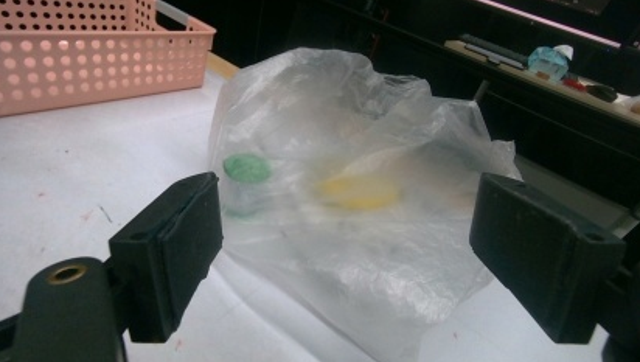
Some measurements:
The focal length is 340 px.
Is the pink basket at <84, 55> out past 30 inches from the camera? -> no
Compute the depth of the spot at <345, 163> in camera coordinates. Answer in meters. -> It's 0.289 meters away.
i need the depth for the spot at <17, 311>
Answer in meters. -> It's roughly 0.194 meters from the lens.
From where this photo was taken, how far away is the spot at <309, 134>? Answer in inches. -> 14.0 inches.
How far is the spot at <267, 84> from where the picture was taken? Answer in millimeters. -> The depth is 310 millimeters.
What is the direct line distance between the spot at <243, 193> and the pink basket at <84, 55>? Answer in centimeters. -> Just about 25.0 centimeters.
